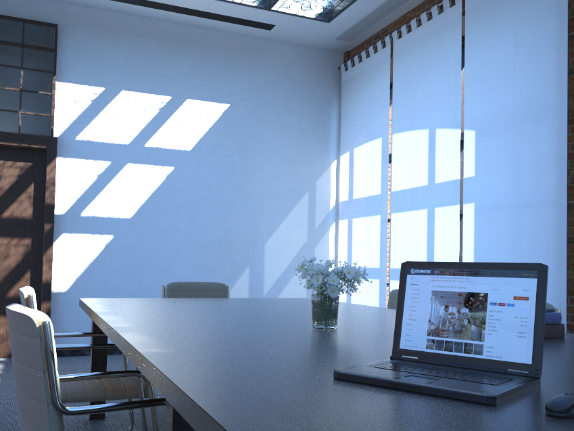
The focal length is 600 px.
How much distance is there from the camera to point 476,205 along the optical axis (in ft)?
18.0

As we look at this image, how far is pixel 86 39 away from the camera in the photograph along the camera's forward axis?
702 cm

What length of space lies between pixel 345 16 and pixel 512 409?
6.59 metres

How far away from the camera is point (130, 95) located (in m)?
7.17

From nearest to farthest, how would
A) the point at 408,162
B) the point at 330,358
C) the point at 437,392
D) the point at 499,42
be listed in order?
1. the point at 437,392
2. the point at 330,358
3. the point at 499,42
4. the point at 408,162

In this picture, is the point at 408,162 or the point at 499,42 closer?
the point at 499,42

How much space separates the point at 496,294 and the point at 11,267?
625cm

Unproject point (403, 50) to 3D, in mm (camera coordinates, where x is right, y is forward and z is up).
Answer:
(1306, 6789, 1848)

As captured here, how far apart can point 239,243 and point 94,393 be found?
4.51 meters

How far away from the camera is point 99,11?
7096 mm

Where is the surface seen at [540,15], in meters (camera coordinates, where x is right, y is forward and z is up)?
(2.06, 4.92, 1.62)

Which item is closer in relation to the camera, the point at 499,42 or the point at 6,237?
the point at 499,42

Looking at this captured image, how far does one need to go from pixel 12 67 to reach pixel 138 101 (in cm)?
137

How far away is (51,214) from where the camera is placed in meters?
6.65

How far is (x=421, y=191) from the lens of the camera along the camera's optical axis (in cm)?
629

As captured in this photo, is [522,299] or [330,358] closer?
[522,299]

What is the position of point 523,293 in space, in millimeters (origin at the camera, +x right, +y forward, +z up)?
(563, 1408, -186)

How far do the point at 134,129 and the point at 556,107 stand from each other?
182 inches

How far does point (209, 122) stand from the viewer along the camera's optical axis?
296 inches

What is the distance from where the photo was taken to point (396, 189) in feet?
22.1

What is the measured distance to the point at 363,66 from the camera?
7.62 metres

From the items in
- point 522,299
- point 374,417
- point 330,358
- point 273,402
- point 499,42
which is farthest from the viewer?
point 499,42

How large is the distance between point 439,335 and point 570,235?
11.6 ft
